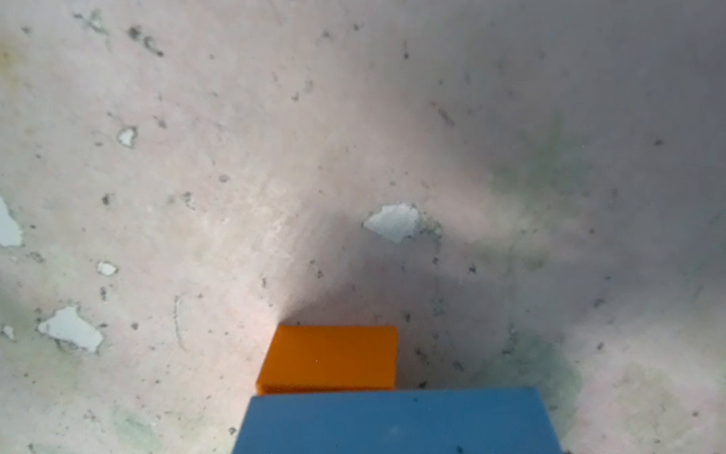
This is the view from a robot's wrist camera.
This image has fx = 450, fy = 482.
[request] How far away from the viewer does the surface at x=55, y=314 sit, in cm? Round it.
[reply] The camera is 13cm from the surface at x=55, y=314.
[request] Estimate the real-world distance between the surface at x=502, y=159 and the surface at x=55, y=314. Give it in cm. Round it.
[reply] ~12cm
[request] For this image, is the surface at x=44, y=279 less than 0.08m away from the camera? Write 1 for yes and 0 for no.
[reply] 0
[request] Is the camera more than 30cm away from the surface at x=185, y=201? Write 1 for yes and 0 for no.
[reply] 0
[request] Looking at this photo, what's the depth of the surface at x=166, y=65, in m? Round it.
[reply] Looks like 0.09m.
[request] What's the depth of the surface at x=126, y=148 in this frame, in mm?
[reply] 103mm or so.
